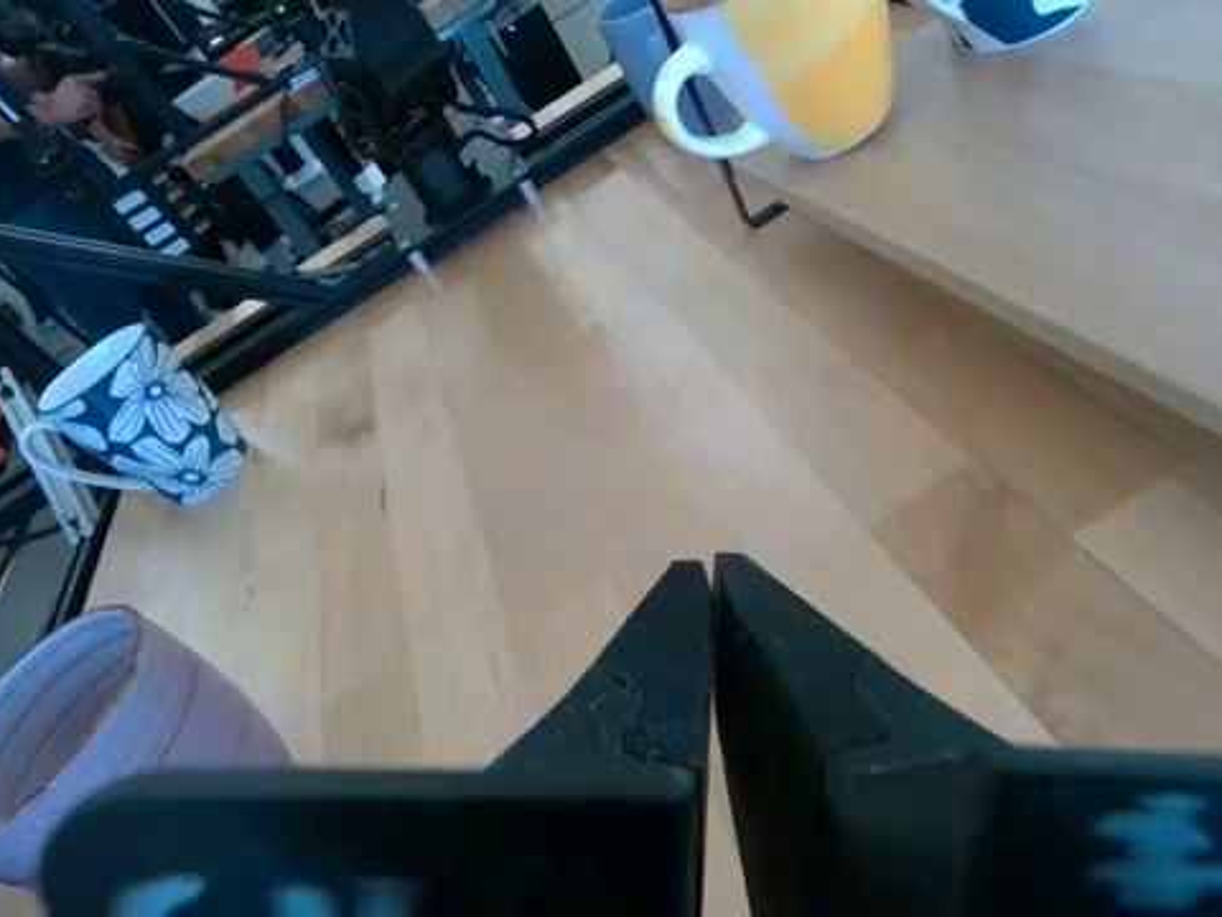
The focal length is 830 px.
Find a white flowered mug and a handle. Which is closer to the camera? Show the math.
White flowered mug: at (126, 403), depth ≈ 51.2 cm
Handle: at (691, 64), depth ≈ 38.1 cm
Comparison: 38.1 < 51.2
Closer: handle
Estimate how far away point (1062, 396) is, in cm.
30.3
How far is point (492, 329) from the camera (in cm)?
55.4
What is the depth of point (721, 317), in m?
0.440
